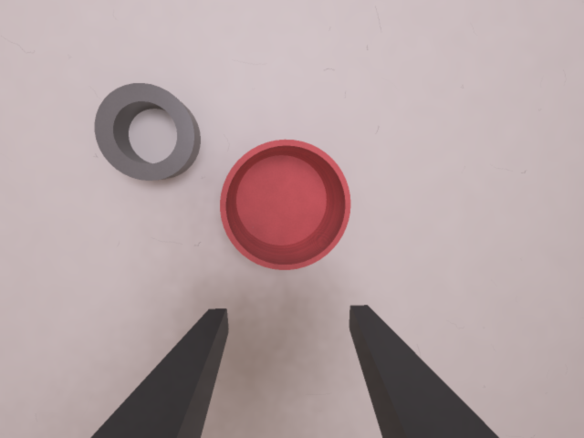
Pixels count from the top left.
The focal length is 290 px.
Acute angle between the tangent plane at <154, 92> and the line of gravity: 90°
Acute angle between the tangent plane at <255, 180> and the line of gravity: 90°
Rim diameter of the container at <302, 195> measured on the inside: 66 millimeters
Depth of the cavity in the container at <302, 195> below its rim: 28 millimeters
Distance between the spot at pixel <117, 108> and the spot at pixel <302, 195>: 112 millimeters
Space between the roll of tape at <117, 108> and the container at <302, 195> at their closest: 24 millimeters
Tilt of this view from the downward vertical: 12°
